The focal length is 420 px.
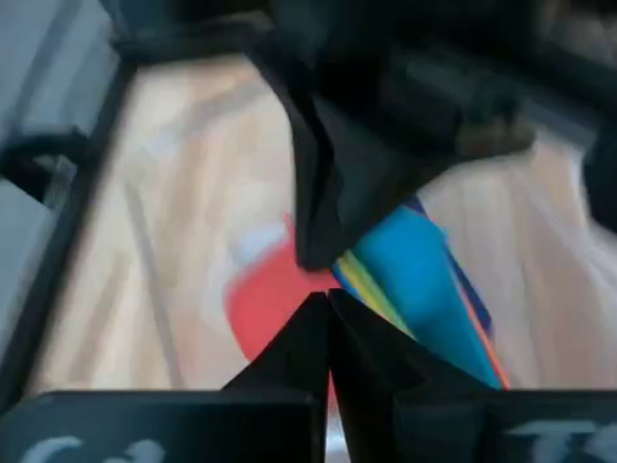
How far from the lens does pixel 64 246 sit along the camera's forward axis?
317mm

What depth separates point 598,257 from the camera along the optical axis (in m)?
0.243

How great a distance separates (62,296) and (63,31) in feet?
7.463

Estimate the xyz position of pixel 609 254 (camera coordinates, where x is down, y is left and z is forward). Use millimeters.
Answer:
(13, -170, 242)

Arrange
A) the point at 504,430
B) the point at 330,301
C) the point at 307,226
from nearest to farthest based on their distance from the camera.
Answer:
the point at 504,430
the point at 330,301
the point at 307,226

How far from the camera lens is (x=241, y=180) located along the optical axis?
317mm

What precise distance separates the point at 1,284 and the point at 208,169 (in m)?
1.463

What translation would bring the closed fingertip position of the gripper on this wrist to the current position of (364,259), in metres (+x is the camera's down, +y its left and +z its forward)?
(-0.010, -0.016, 0.043)

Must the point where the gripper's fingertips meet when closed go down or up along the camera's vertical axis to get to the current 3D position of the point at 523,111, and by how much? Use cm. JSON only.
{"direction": "up", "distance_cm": 4.5}

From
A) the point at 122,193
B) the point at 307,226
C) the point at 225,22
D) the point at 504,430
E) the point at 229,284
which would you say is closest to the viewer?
the point at 504,430

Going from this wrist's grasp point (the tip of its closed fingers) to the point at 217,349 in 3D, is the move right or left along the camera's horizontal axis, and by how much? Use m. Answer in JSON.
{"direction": "left", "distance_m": 0.062}

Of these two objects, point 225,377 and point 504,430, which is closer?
point 504,430

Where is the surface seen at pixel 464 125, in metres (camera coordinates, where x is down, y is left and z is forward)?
(-0.023, -0.034, 0.093)

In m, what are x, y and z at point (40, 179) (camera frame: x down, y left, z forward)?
(-0.047, 0.240, 0.358)

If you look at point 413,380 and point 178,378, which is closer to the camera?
point 413,380

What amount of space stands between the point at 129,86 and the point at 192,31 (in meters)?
0.081

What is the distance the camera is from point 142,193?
1.088 ft

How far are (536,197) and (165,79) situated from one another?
0.329 m

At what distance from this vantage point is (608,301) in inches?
9.11

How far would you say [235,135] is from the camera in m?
0.340

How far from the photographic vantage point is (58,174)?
1.133 ft

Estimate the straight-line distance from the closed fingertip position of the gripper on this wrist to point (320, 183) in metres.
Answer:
0.040

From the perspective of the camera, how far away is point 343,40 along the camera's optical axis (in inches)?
4.18

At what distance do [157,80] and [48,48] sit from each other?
6.890ft

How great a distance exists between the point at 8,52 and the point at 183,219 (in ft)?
7.966

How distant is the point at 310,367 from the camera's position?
0.213 feet

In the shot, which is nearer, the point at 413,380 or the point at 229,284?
the point at 413,380
